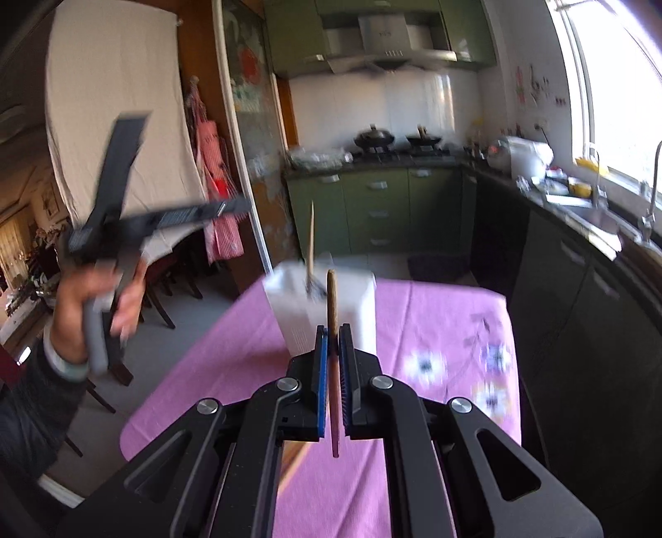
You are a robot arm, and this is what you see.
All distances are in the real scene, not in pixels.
Pixel <502, 114> and pixel <207, 94> are 2.1 meters apart.
Pixel <309, 75> and pixel <219, 136> are 1.3 meters apart.
Pixel <199, 273> and pixel <349, 216> are 1.6 meters apart.
Measured from the camera, pixel <309, 75> is 1.8 meters away.
Relative to the camera, pixel <219, 223> sits at a depth of 1.3 meters.
Of pixel <199, 273> and pixel <502, 114>, the one in front from the camera's view is pixel <502, 114>.
Pixel <349, 216> sits 1.9 meters from the camera.
Looking through the camera, pixel <207, 94> is about 1.0 meters away.
